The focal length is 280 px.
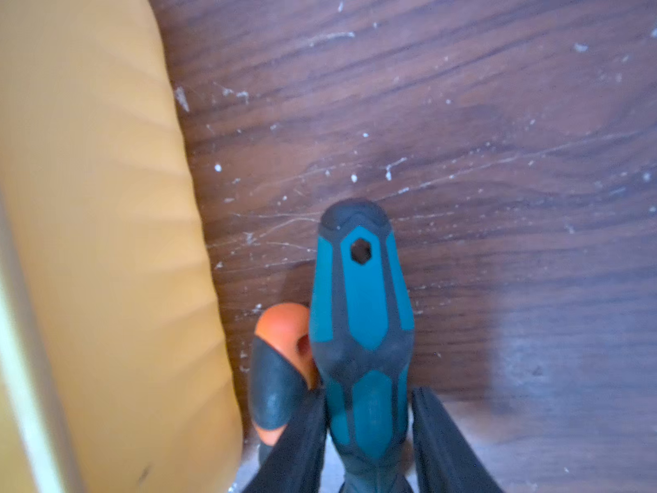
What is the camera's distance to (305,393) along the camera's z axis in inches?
3.49

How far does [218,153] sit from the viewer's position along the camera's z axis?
0.12 m

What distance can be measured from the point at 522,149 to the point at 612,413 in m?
0.09

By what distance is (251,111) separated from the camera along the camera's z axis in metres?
0.11

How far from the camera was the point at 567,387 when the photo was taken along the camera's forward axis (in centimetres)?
8.3

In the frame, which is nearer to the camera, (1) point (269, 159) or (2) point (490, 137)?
(2) point (490, 137)

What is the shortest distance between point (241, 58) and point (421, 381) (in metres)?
0.13

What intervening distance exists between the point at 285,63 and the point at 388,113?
4.2cm

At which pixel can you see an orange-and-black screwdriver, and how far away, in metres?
(280, 363), 0.091 metres

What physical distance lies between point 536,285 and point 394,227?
5.0 centimetres

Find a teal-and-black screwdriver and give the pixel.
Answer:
[360,298]

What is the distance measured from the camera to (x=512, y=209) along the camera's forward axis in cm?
8.4

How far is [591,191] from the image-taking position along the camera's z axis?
7.6 cm

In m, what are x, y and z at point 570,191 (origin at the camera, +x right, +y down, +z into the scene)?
(0.075, -0.016, 0.078)

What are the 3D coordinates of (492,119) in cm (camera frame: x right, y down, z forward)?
(5.2, -3.8, 8.3)

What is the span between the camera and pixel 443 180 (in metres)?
0.09

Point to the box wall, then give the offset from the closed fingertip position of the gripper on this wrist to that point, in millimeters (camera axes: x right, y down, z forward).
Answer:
(101, 213), offset (-71, -59, -14)

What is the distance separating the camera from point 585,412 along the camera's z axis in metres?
0.08

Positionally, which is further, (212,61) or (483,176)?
(212,61)
